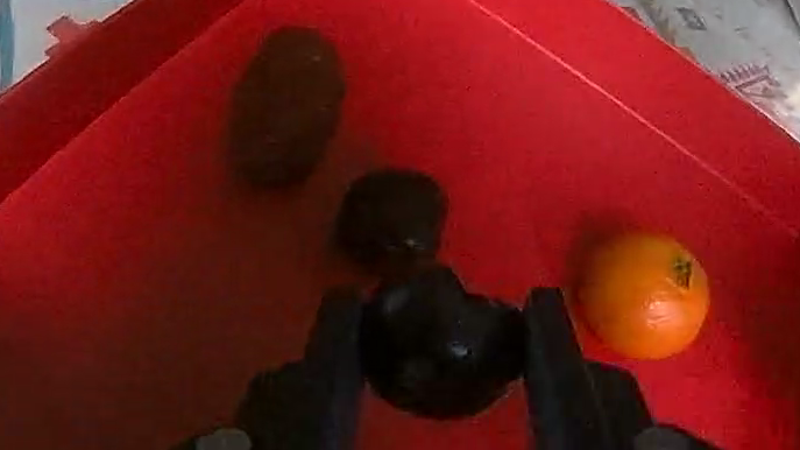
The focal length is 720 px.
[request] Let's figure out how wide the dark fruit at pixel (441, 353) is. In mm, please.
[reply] 27 mm
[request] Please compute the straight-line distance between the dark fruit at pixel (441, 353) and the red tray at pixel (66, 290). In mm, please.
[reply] They're about 83 mm apart.
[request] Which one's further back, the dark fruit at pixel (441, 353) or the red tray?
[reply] Probably the red tray.
